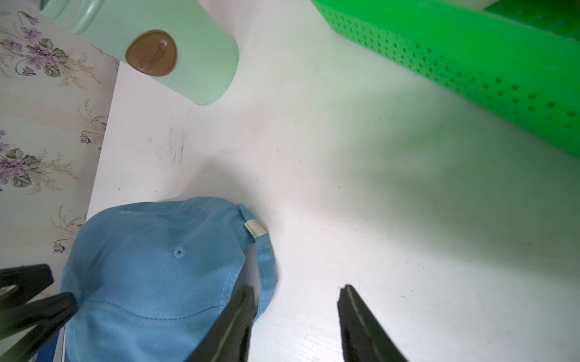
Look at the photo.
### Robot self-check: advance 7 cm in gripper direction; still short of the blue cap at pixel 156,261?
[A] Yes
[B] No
B

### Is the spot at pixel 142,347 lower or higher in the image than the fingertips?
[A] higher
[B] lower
B

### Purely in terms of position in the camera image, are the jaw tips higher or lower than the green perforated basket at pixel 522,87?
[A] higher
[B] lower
B

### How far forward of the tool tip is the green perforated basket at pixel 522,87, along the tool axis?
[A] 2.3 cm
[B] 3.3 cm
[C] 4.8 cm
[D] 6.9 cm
C

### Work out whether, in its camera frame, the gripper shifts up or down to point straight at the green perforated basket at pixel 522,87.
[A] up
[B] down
A

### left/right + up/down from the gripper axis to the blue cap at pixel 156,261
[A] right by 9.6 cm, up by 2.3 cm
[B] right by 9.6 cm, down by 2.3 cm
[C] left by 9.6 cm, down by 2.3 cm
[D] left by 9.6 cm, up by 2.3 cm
C

